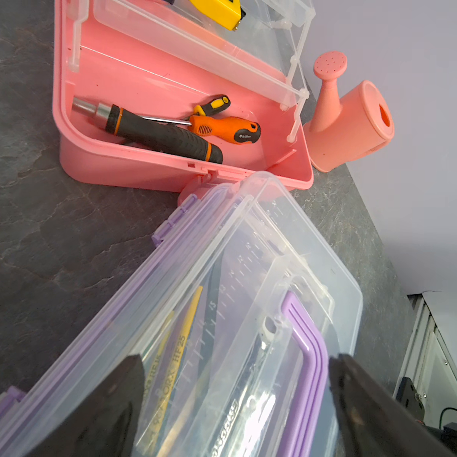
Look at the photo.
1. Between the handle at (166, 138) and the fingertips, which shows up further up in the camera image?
The handle at (166, 138).
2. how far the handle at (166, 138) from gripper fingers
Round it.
~21 cm.
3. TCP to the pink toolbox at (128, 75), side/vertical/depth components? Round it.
11 cm to the left, 10 cm up and 26 cm forward.
